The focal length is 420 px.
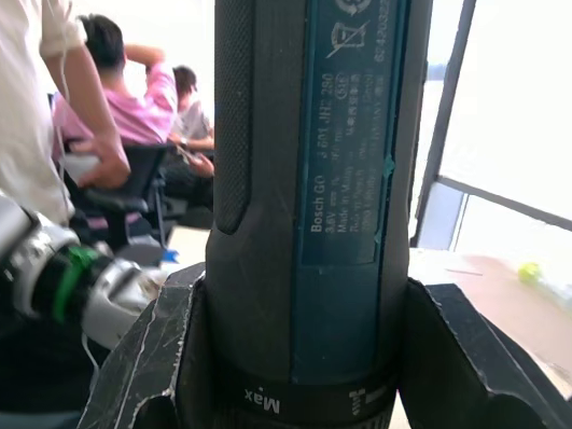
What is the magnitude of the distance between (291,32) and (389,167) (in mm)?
25

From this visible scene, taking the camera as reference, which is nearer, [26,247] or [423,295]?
[423,295]

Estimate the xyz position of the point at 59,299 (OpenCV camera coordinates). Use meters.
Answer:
(-0.148, 0.055, 0.268)

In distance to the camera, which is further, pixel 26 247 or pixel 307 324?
pixel 26 247

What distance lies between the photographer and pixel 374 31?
0.06 meters

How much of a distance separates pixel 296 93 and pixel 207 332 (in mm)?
46

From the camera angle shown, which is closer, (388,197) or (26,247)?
(388,197)

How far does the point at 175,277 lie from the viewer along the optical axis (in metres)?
0.08

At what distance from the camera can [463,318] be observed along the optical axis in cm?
6.9

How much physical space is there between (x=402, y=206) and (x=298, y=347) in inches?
1.15

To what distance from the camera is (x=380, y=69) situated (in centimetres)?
6.3

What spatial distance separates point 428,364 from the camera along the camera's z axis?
72 mm

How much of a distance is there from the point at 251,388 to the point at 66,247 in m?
0.25

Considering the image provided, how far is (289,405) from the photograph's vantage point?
2.92 inches

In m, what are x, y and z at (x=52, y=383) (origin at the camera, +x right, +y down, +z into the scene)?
(-0.450, 0.325, 0.783)

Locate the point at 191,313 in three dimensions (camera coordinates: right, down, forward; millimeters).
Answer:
(-16, 17, 71)

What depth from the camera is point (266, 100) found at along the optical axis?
0.06m

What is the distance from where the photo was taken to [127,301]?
0.27m

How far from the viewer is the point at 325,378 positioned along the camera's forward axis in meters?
0.07

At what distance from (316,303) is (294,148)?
25mm
